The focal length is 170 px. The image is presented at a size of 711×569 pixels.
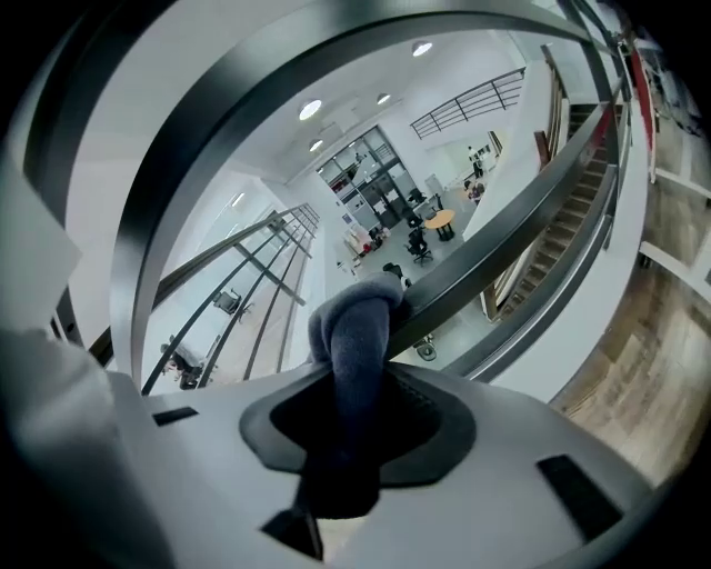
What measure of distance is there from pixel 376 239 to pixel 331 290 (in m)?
6.571

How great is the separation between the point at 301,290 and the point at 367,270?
5082 millimetres

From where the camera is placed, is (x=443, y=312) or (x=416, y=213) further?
(x=416, y=213)

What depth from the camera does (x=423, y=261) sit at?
17.076 ft

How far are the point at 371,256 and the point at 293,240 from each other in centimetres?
539.7

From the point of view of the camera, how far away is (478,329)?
2.966 metres

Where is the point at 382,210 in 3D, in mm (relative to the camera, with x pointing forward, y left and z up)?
(7667, -1244, 3356)

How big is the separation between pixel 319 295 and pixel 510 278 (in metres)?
3.026

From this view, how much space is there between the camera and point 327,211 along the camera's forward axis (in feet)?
23.352

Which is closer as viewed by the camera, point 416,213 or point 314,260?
point 314,260

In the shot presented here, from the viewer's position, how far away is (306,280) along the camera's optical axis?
2.113m

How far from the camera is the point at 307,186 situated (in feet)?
21.340

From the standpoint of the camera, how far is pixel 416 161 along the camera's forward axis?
20.662 feet

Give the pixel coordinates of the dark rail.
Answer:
(499, 249)

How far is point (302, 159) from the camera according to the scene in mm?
5502

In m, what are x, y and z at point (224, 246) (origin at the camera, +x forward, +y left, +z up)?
(1.092, 1.019, 0.266)

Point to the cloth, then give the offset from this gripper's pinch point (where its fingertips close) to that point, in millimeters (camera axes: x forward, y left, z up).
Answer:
[354, 366], offset (-8, -6, -1)

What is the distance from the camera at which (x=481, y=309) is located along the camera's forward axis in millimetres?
3170

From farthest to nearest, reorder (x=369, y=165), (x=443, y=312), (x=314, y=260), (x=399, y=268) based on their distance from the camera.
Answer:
(x=369, y=165) > (x=399, y=268) > (x=314, y=260) > (x=443, y=312)
